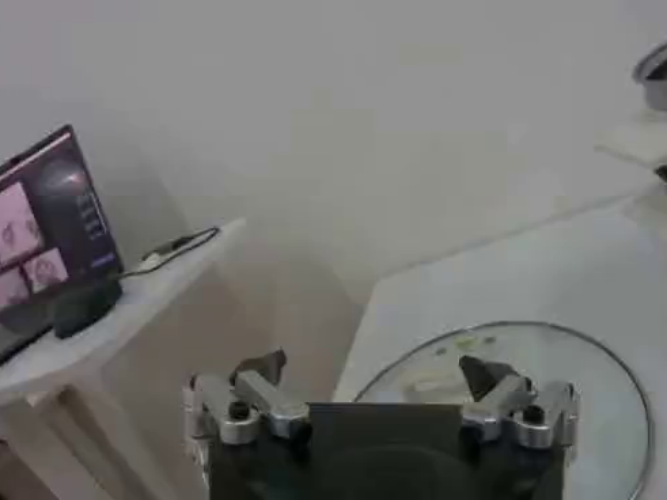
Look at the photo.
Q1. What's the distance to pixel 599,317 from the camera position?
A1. About 444 mm

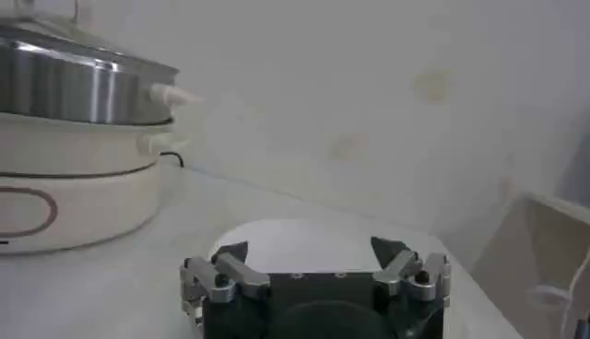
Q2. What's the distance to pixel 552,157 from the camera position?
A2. About 632 mm

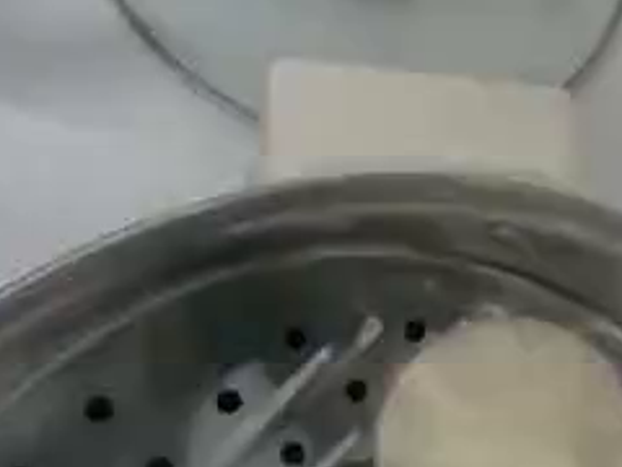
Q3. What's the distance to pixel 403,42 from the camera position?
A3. About 420 mm

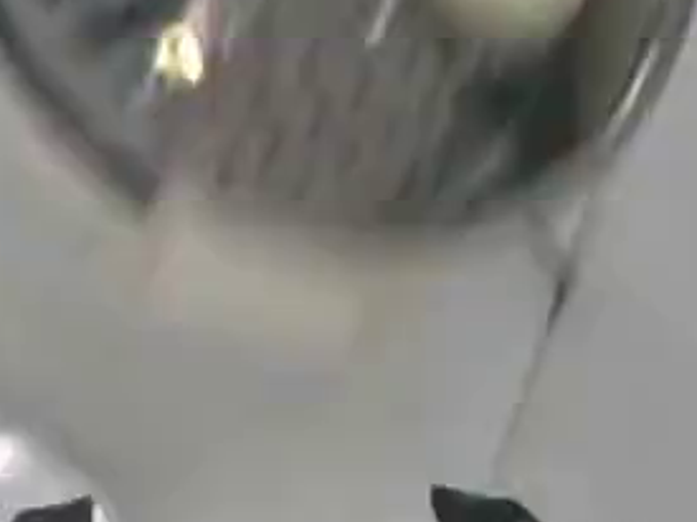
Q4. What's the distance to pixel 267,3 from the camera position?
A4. About 342 mm

